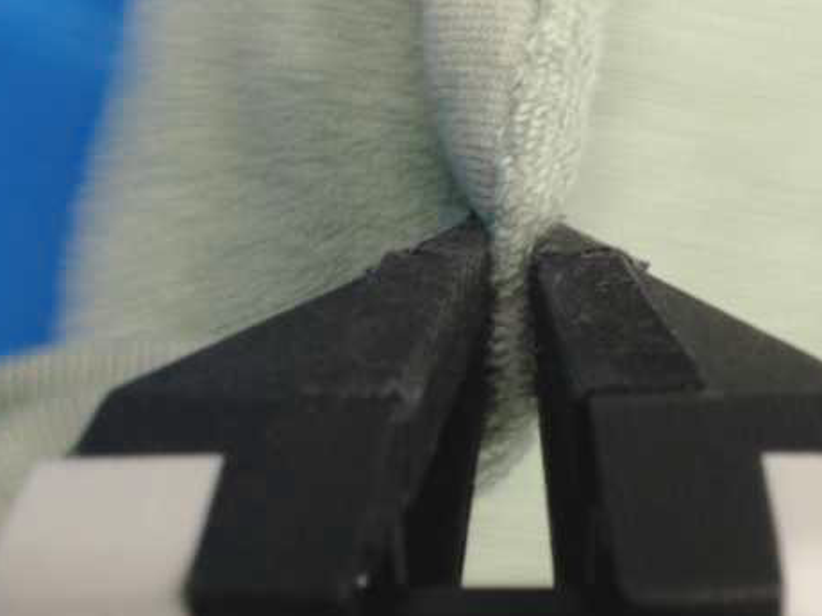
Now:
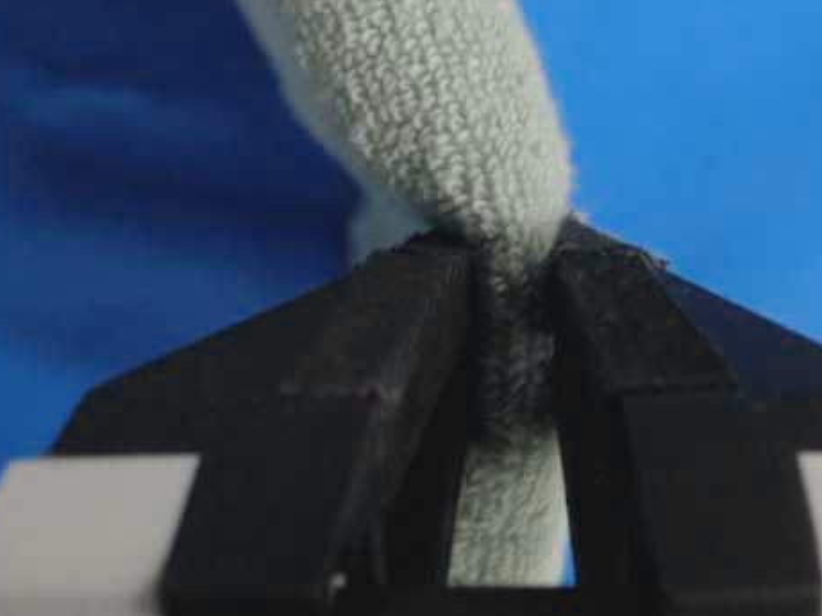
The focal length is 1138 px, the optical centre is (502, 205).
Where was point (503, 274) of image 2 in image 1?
moved
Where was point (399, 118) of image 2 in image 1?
moved
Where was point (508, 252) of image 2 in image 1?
moved
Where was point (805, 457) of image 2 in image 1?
on the gripper
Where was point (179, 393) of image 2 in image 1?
on the gripper
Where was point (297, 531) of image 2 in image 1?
on the gripper
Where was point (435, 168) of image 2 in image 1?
moved
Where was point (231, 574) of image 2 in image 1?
on the gripper
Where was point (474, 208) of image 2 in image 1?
moved
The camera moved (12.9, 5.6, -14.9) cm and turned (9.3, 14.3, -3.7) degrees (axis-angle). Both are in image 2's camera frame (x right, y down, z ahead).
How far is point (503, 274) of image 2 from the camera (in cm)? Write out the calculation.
In image 1: it moved, so can't triangulate
Depth ≈ 14.2 cm
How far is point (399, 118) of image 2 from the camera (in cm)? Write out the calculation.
In image 1: it moved, so can't triangulate
Depth ≈ 13.9 cm
